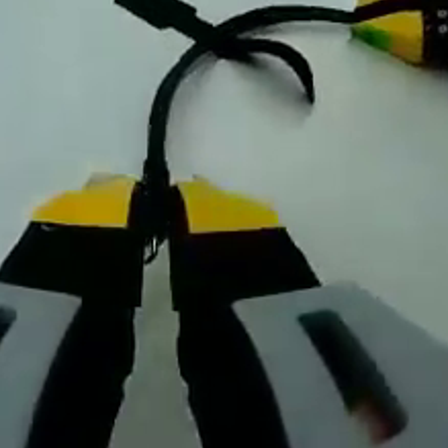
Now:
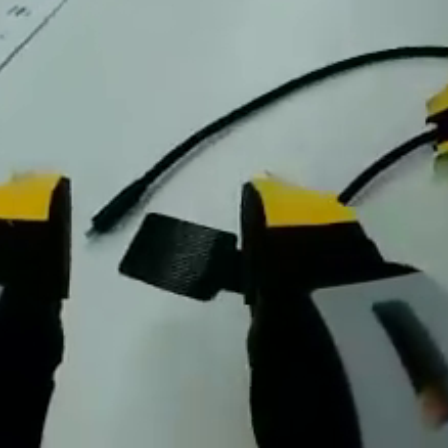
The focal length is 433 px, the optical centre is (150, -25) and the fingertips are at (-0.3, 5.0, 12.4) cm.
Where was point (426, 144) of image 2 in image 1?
[348, 23]
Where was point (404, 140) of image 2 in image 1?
[332, 10]
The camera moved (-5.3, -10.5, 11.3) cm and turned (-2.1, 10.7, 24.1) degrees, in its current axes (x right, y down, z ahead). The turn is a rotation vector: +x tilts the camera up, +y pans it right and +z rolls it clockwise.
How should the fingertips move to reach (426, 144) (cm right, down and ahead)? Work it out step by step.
In image 1: (348, 23)
Lens distortion: too large to triangulate
Estimated depth ≈ 16.5 cm
Right of the camera ≈ 13.2 cm
Down from the camera ≈ 8.1 cm
From the fingertips = (right, down, depth) - fingertips = (13.2, 8.1, 16.5) - (-0.3, 5.0, 12.4) = (13.5, 3.1, 4.1) cm
Between the fingers? no
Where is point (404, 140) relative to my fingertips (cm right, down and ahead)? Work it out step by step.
In image 1: (332, 10)
Lens distortion: too large to triangulate
Estimated depth ≈ 18.0 cm
Right of the camera ≈ 12.8 cm
Down from the camera ≈ 8.3 cm
From the fingertips = (right, down, depth) - fingertips = (12.8, 8.3, 18.0) - (-0.3, 5.0, 12.4) = (13.1, 3.3, 5.6) cm
Between the fingers? no
